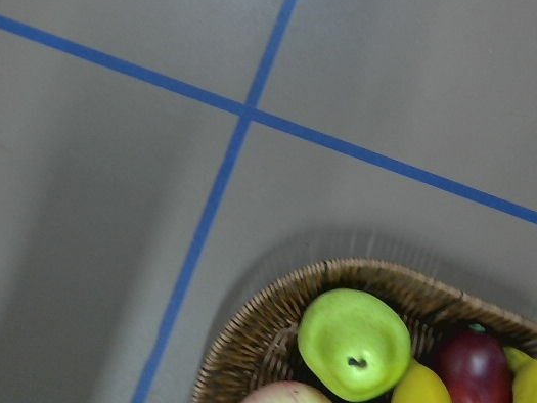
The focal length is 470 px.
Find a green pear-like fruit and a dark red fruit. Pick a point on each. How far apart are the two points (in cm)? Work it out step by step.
Green pear-like fruit: at (353, 339), depth ≈ 30.5 cm
Dark red fruit: at (471, 366), depth ≈ 32.2 cm
Difference in the image plane ≈ 8.8 cm
Depth difference = 32.2 − 30.5 = 1.7 cm
Distance = √(difference in the image plane² + depth difference²) = √(8.8² + 1.7²) = 9.0 cm
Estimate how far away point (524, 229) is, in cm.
39.5
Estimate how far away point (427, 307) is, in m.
0.355
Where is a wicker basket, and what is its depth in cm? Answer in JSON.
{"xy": [253, 354], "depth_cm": 35.0}
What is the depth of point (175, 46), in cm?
37.4
